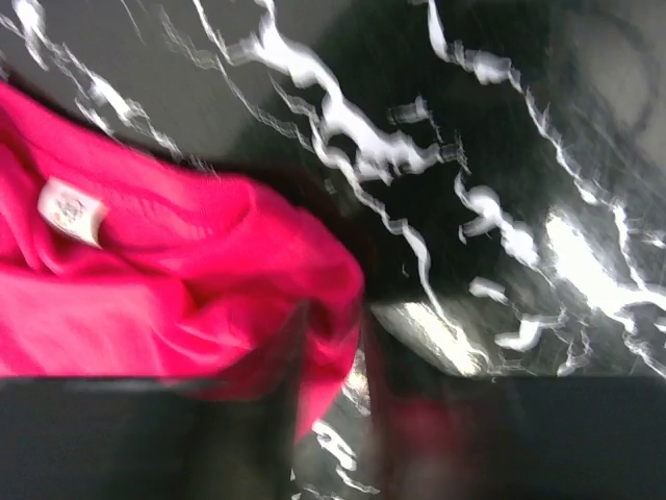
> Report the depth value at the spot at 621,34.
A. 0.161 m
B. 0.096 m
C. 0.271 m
B
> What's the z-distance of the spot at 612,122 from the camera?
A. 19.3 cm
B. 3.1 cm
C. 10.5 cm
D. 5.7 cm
C
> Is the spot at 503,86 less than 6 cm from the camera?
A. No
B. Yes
A
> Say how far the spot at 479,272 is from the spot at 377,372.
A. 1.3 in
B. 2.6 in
B
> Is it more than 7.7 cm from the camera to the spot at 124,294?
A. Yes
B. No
A
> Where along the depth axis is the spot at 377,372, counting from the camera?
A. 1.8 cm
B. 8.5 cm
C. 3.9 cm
B
